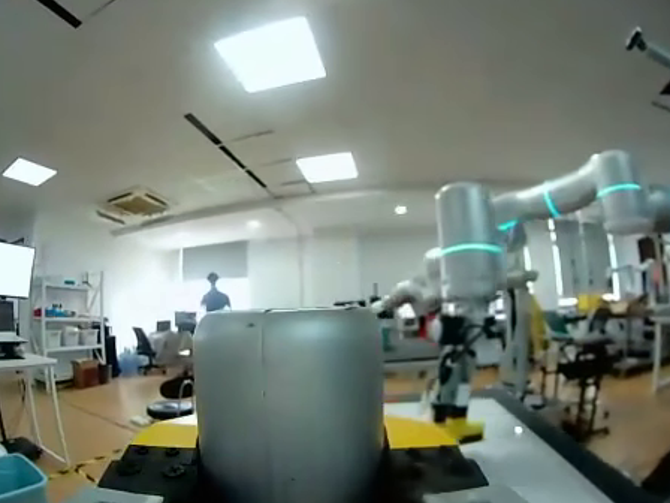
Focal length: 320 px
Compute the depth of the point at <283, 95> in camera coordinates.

Roughly 226.0 centimetres

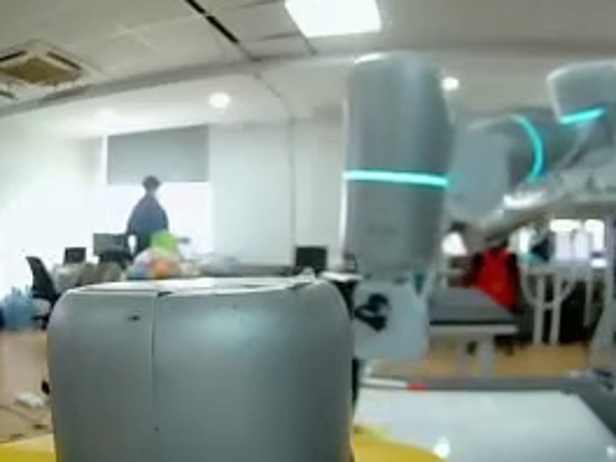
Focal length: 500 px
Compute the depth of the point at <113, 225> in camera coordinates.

Roughly 527.8 centimetres

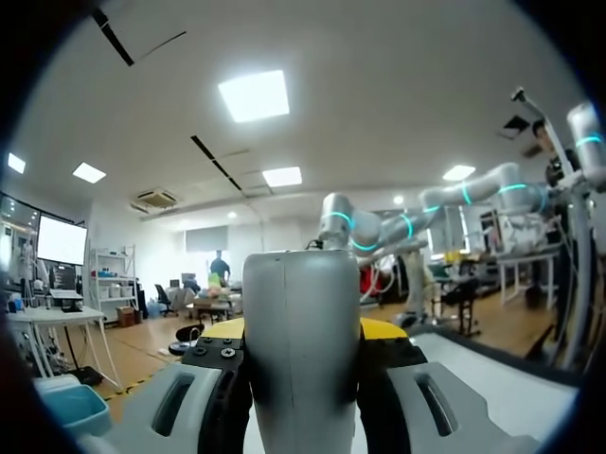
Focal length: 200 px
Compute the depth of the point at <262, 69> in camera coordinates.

Roughly 124.7 centimetres

